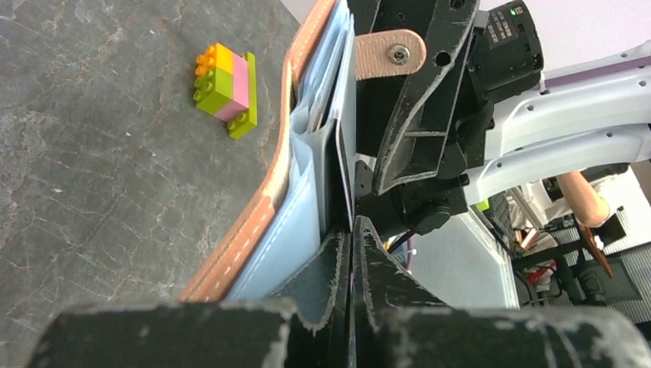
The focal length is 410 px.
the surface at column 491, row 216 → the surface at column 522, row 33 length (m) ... 0.773
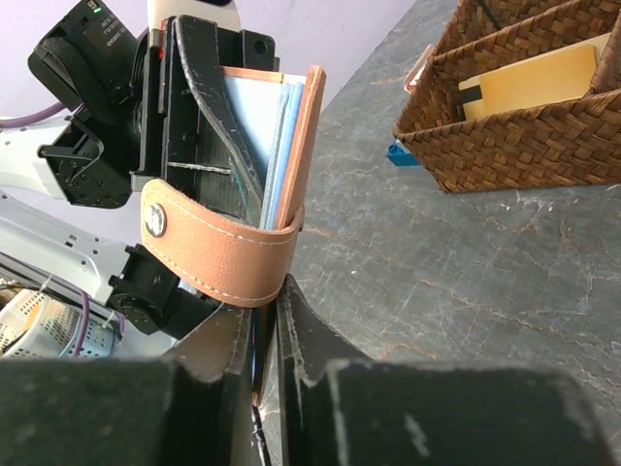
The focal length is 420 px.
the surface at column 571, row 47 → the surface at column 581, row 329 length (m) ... 0.200
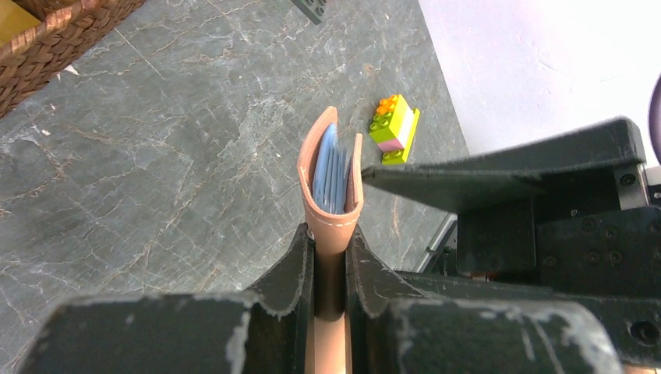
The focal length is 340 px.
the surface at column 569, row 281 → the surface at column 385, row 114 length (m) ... 0.306
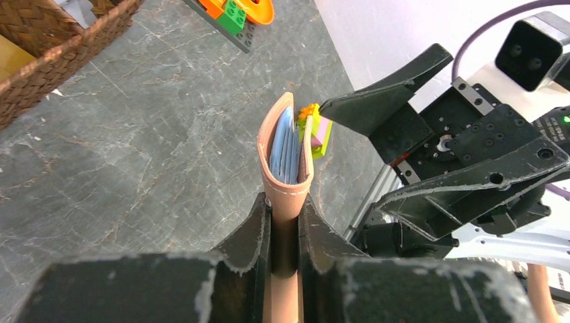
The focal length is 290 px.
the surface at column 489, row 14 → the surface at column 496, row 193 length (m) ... 0.525
